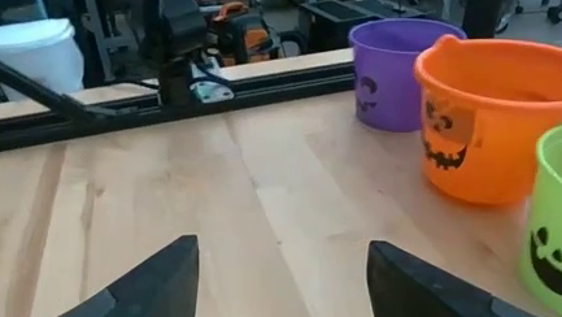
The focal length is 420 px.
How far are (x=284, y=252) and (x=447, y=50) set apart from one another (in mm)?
283

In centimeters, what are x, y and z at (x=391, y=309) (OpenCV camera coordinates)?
(2.4, 3.3, 9.2)

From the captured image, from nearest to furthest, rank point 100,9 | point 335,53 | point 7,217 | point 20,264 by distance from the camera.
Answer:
point 20,264 < point 7,217 < point 335,53 < point 100,9

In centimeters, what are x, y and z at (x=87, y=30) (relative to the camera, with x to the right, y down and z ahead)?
(-117.9, -77.7, 250.0)

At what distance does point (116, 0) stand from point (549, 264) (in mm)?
2675

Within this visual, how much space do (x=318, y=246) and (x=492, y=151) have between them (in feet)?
0.597

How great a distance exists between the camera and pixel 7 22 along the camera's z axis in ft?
7.060

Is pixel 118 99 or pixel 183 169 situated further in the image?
pixel 118 99

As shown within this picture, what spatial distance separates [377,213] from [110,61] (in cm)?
262.3

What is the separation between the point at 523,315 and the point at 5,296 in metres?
0.424

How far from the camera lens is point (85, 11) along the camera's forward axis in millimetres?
2429

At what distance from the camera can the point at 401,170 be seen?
0.515 metres

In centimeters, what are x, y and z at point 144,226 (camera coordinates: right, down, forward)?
(-14.8, 7.3, 43.9)

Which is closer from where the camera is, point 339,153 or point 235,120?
point 339,153

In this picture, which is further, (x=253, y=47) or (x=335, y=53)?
(x=253, y=47)

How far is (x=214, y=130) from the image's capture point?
61.1 centimetres

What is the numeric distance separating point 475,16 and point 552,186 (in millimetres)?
1751

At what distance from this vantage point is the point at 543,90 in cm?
46.3

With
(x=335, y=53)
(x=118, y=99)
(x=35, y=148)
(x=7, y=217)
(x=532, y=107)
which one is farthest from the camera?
(x=335, y=53)

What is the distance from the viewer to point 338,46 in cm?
222.8

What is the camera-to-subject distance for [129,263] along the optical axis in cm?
39.4

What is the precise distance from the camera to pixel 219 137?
0.596m

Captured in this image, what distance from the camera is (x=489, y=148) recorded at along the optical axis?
0.399 metres
